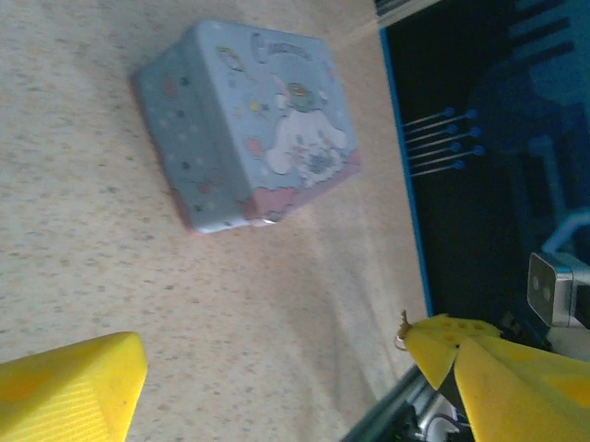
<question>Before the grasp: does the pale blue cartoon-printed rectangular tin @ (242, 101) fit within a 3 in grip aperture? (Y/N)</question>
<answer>N.</answer>
